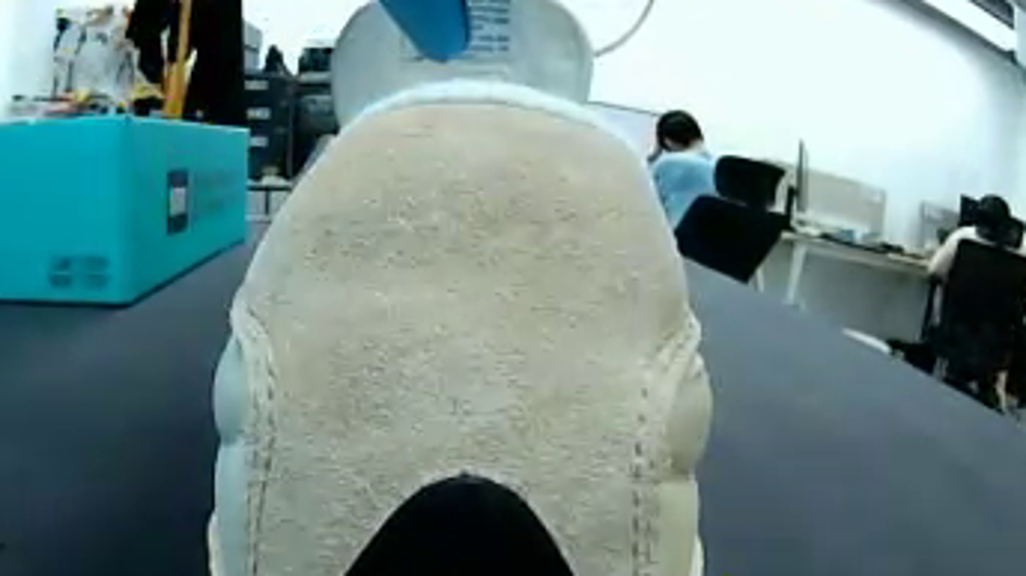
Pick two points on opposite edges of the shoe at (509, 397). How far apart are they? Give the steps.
Actual span: about 7.6 cm
Opposite edges: (217, 388), (709, 404)
Span in the image = sqrt((709 - 217)^2 + (404 - 388)^2) = 492 px
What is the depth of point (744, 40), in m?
3.00
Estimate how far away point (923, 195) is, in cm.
330.5
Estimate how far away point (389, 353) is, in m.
0.09
